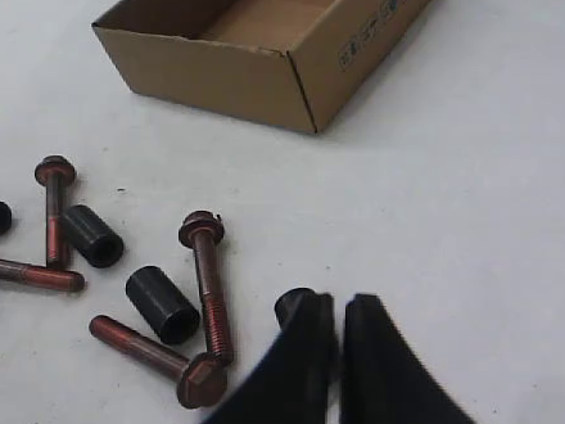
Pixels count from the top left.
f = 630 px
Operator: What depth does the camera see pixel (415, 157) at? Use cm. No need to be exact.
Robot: 31 centimeters from the camera.
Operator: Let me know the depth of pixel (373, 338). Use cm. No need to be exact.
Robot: Around 10 centimeters.
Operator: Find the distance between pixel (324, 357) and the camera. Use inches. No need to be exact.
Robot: It's roughly 4 inches from the lens.
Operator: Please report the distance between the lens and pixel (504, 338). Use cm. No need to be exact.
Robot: I'd say 23 centimeters.
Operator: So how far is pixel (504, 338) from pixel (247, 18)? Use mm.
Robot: My estimate is 305 millimeters.
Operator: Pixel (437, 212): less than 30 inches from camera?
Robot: yes
